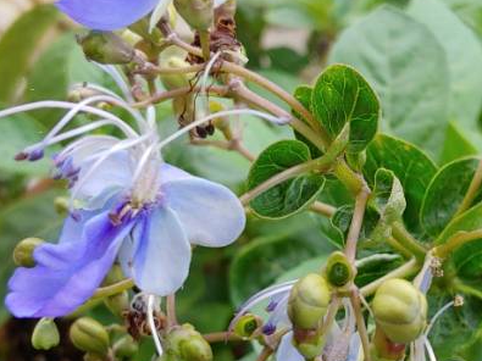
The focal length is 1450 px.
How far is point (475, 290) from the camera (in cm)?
35.3
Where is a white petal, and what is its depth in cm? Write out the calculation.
Position in the image: (160, 253)
Endpoints: (158, 295), (161, 205)
Apparent size = sqrt((161 - 158)^2 + (295 - 205)^2) = 90 px
Physical size: about 1.8 cm
Depth = focal length * physical size / apparent size = 1450 * 1.8 / 90 = 29.0 cm
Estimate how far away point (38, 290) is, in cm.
28.1
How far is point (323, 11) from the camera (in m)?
0.51
